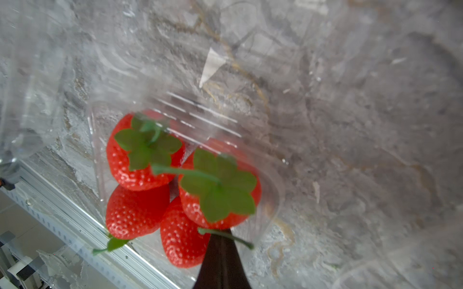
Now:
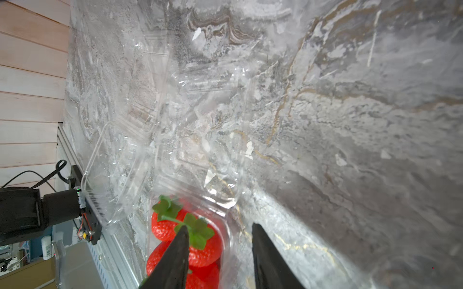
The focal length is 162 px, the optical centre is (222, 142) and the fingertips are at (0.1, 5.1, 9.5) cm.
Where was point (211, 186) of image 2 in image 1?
[218, 85]
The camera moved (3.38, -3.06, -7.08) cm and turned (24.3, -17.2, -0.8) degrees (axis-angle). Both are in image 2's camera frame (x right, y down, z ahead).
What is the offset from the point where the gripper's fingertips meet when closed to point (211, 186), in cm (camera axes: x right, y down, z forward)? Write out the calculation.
Match in image 1: (218, 85)
Lens distortion: small
Without the rotation = (218, 85) rotated by (-24.3, 17.2, 0.8) degrees = (268, 156)
Parallax in x = 268 - 211 = 57 px
Pixels from centre = 268 - 222 = 46 px
Depth = (focal length × move right - pixels from centre × move ahead) / parallax = (162 × 3.38 - 46 × (-7.08)) / 57 = (547.56 - (-325.68)) / 57 = 873.24 / 57 = 15.3 cm
Right of the camera ≈ -1.0 cm
Down from the camera ≈ 3.9 cm
From the fingertips = (right, down, depth) - fingertips = (-1.0, 3.9, 15.3) - (0.1, 5.1, 9.5) = (-1.1, -1.2, 5.8) cm
Between the fingers? no
